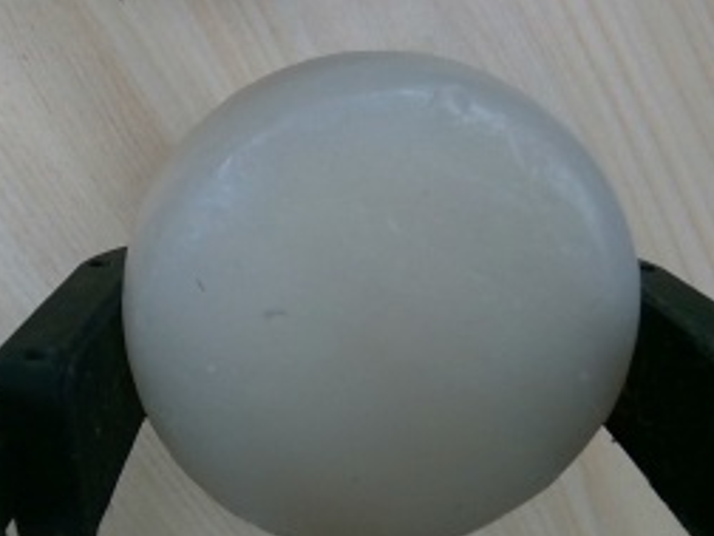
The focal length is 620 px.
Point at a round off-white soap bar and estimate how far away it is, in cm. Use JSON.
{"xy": [381, 268], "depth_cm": 7.1}
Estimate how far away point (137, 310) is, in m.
0.077
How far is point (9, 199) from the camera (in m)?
0.145
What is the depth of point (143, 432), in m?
0.159
